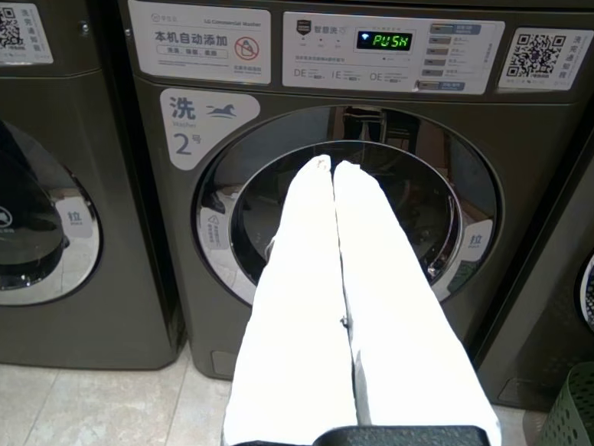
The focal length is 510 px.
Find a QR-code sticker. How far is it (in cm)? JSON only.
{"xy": [546, 57], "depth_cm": 66.3}
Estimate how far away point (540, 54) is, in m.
0.659
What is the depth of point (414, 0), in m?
0.612
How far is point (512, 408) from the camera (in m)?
1.272
